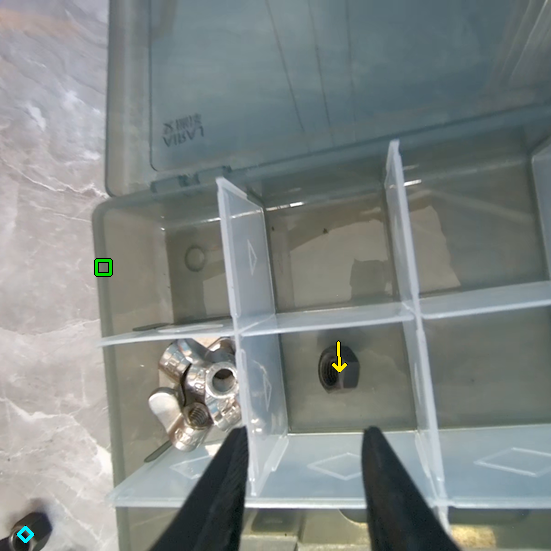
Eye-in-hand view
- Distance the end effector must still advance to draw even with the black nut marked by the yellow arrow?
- 6.4 centimetres
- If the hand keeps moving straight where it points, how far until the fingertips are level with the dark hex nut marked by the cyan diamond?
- 5.0 centimetres
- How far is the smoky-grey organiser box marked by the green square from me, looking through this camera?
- 15.5 centimetres
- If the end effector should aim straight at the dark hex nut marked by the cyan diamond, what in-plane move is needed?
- left: 18.7 centimetres / down: 15.7 centimetres
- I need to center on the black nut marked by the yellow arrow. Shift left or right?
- right
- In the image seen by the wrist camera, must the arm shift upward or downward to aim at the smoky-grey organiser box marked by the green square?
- up
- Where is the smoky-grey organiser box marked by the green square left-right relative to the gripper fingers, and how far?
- left: 9.9 centimetres
